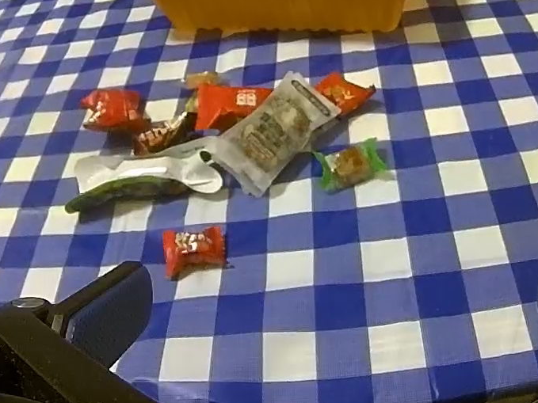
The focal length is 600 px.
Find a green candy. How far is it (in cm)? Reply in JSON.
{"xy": [352, 163], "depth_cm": 37.6}
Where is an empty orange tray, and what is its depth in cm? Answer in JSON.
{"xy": [284, 5], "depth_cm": 50.0}
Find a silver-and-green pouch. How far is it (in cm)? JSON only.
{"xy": [145, 175], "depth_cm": 37.5}
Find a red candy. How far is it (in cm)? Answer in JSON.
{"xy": [193, 249], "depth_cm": 33.9}
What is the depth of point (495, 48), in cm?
47.6
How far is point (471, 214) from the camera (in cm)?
35.1
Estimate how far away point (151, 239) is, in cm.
36.2
